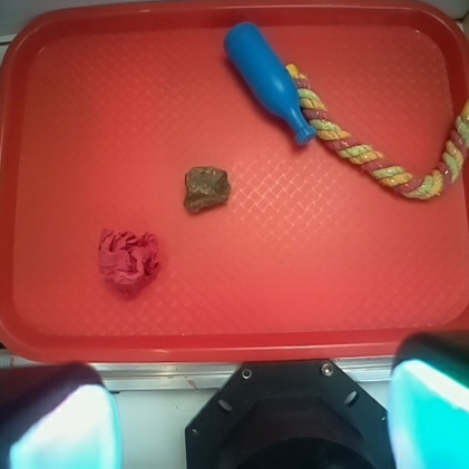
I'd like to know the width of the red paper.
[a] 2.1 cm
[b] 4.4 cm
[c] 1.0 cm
b

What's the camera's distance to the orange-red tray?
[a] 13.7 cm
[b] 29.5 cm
b

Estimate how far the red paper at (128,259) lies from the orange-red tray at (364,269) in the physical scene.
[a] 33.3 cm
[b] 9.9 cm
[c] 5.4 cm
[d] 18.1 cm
d

